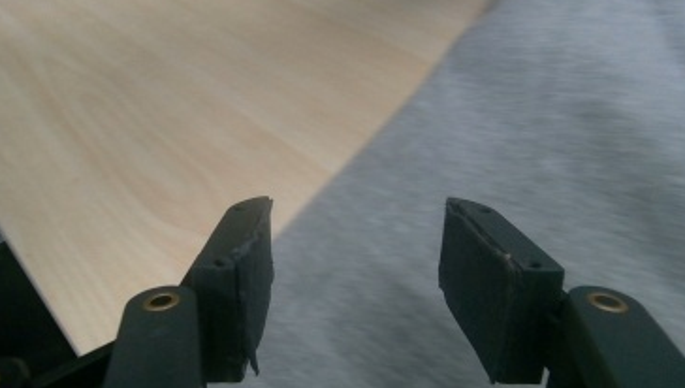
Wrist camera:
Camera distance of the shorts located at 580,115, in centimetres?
Depth: 17.9 centimetres.
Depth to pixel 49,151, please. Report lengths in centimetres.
19.0 centimetres from the camera.
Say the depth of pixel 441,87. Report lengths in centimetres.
Looks like 19.4 centimetres.
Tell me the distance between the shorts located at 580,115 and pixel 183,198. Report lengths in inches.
Close to 6.8 inches.
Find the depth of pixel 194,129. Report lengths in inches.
It's roughly 7.5 inches from the lens.
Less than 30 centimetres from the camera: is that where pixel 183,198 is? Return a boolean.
true
